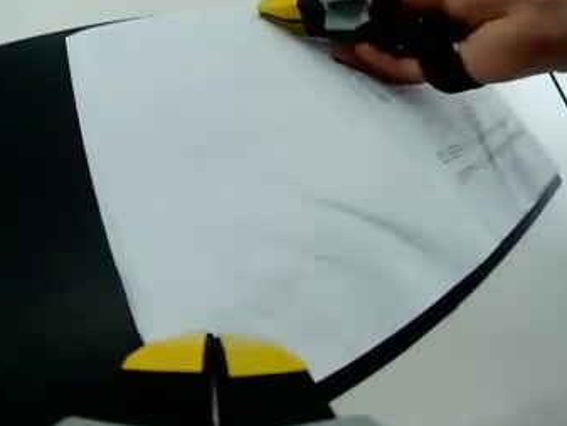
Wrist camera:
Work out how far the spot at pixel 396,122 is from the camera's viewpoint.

The camera is 23.6 cm from the spot at pixel 396,122.

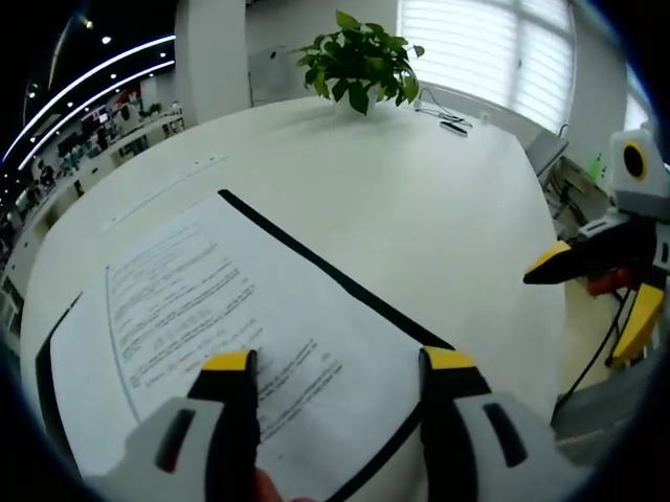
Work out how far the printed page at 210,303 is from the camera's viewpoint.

The camera is 13.9 cm from the printed page at 210,303.

